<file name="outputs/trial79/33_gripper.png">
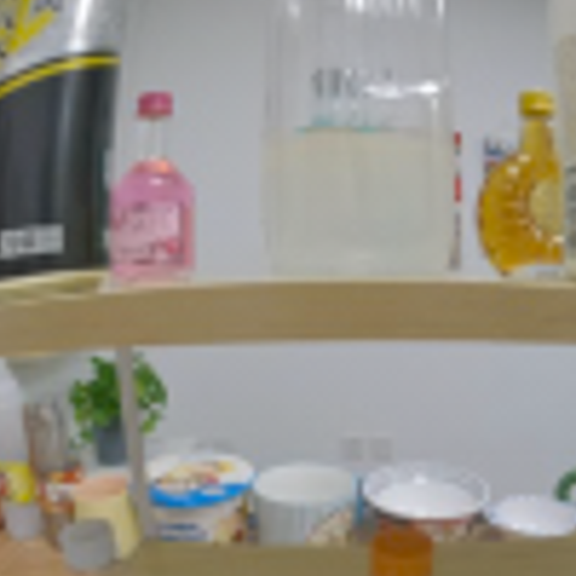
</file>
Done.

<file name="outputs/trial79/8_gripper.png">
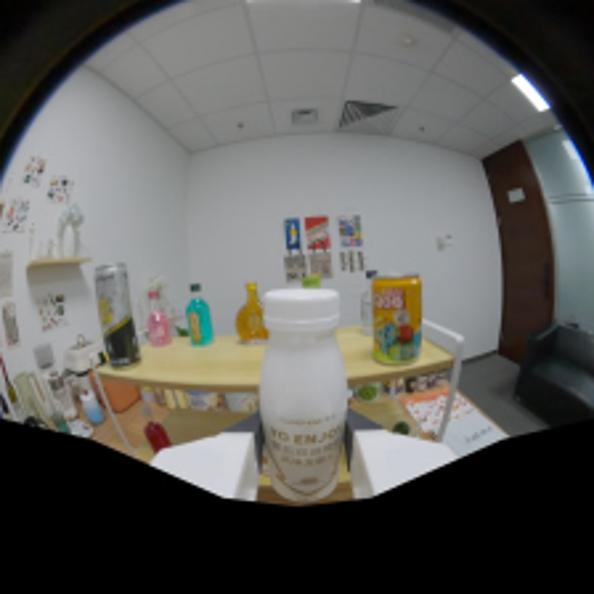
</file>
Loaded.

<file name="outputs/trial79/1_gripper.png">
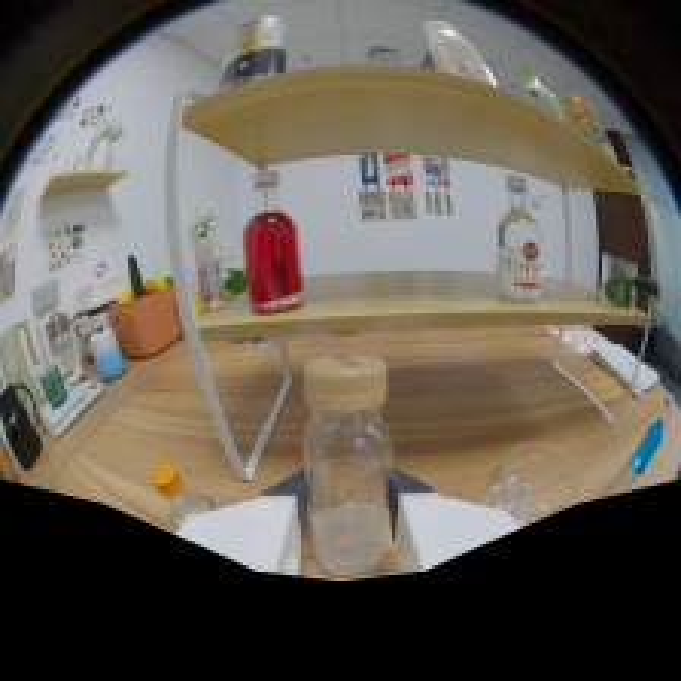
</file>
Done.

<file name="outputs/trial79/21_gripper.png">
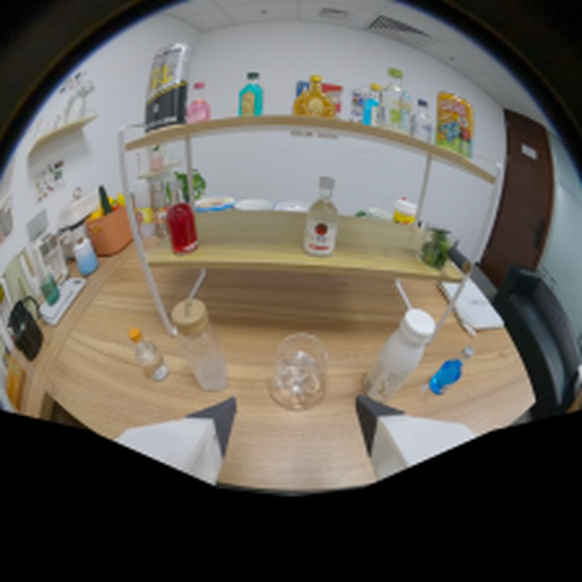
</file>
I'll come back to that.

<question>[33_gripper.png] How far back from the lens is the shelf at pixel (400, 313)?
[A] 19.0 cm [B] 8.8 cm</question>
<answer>B</answer>
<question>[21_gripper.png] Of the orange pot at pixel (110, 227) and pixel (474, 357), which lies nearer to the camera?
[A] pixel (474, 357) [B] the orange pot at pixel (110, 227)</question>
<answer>A</answer>
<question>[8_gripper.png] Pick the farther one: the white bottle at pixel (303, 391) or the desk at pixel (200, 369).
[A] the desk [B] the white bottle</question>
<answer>A</answer>
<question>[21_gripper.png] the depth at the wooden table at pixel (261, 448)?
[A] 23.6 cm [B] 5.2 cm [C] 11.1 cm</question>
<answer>A</answer>
